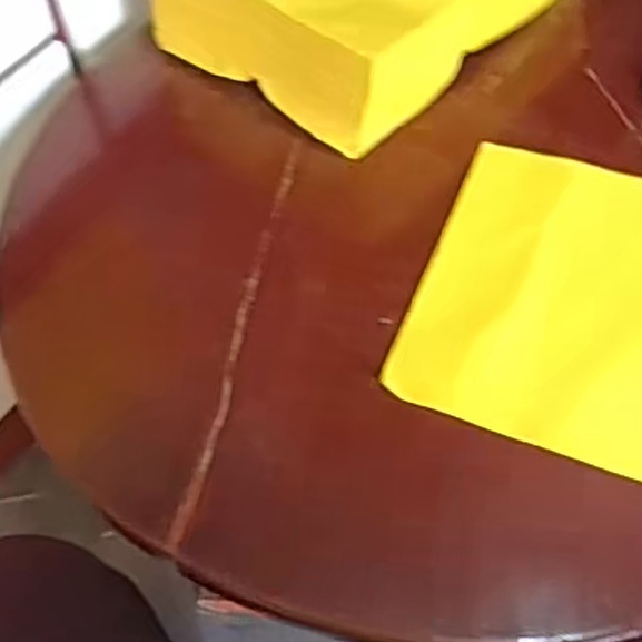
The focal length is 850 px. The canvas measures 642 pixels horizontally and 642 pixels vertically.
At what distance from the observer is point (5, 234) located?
0.743m

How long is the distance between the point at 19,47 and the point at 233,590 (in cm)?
58.1

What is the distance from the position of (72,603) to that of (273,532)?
13.3 centimetres

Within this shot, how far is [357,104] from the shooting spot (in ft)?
2.282

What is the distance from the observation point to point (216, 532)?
55.6 centimetres

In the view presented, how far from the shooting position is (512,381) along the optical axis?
61.1cm

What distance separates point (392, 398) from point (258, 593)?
16.1 cm

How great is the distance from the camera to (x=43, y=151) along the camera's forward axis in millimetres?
830

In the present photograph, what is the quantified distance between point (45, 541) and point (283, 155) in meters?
0.390

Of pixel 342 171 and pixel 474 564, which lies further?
pixel 342 171

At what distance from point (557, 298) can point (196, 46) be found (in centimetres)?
41.0

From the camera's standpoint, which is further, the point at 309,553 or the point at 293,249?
the point at 293,249

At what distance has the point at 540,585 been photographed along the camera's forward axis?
54.3 cm

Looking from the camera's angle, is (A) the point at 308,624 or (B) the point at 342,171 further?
(B) the point at 342,171

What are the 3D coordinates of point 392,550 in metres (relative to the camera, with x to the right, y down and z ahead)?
(0.046, 0.149, 0.558)

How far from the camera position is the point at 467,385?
23.88 inches

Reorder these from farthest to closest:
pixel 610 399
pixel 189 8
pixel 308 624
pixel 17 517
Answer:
pixel 17 517
pixel 189 8
pixel 610 399
pixel 308 624

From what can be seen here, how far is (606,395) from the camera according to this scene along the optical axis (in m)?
0.610

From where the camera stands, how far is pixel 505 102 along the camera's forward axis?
78.9cm

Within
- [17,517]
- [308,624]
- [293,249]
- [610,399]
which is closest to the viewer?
[308,624]

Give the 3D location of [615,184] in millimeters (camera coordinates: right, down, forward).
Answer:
(242, -113, 706)

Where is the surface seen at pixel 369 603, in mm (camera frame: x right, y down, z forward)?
(31, 178, 541)

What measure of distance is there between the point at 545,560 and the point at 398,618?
4.04 inches
